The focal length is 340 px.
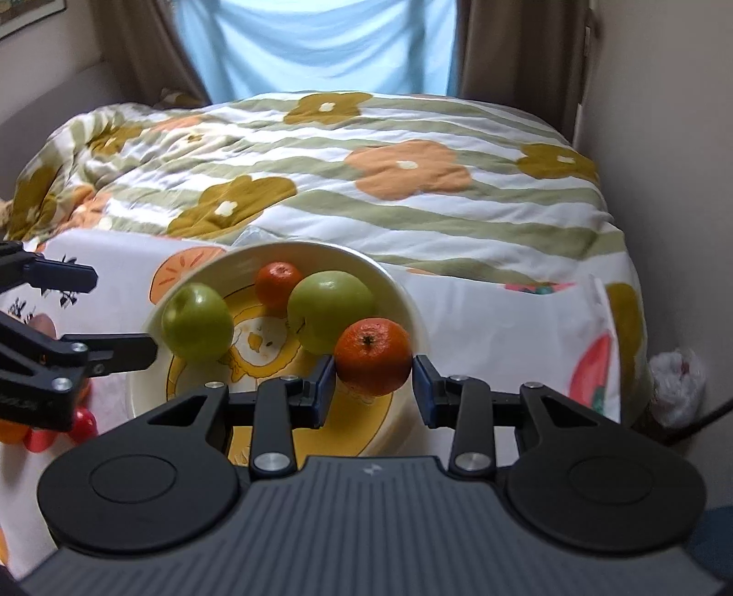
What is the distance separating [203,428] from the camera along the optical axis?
66mm

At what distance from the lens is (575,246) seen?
0.530m

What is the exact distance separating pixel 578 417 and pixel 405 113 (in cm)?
101.3

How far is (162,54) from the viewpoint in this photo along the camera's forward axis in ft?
3.796

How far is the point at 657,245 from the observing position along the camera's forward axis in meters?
0.598

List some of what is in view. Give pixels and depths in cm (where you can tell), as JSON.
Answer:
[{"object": "plastic bag", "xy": [675, 385]}, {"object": "bowl orange", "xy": [277, 284], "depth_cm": 23.5}]

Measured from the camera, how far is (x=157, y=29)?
1.031 meters

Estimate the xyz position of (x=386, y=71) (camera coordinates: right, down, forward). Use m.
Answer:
(0.069, -0.896, 1.265)

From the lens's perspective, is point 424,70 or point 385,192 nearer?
point 385,192

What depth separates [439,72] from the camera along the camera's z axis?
1.237 m

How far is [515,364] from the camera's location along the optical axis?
0.706 feet

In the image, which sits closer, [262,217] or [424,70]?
[262,217]

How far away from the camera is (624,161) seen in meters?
0.733

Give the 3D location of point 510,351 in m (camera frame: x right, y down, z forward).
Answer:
(0.098, 0.049, 0.223)

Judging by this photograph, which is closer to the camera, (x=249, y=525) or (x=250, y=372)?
(x=249, y=525)

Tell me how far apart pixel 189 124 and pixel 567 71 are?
4.524 feet

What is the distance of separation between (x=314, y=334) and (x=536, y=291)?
7.16 inches

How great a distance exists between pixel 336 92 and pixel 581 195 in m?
0.897
